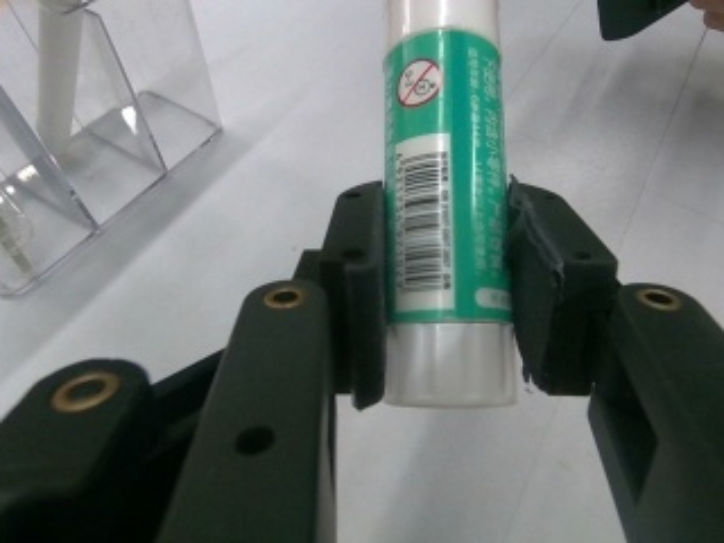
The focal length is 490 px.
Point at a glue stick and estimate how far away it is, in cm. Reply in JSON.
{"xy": [449, 369], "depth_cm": 9.1}
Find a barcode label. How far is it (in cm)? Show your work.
Pixel: (424, 179)
Opposite edges: (425, 136), (425, 308)
Span in pixels = 308 − 136 = 172 px
Actual span ≈ 3.5 cm
Depth = focal length × actual span ÷ span in pixels = 490 × 3.5 ÷ 172 = 10.0 cm
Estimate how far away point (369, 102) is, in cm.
28.0
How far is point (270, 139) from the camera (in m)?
0.256
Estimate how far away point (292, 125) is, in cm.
26.3
